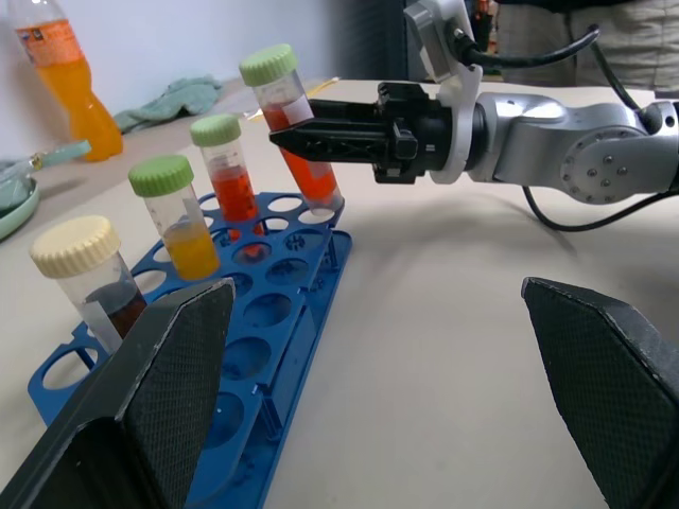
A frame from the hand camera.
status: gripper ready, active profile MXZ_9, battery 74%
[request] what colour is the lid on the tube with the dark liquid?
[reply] it's a cream or pale yellow colour.
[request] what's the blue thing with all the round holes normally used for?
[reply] holding test tubes upright
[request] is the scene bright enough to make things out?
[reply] yes, it's well lit and the main objects are easy to see.
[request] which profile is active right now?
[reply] MXZ_9
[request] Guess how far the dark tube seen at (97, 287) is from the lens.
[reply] about 18.8 cm
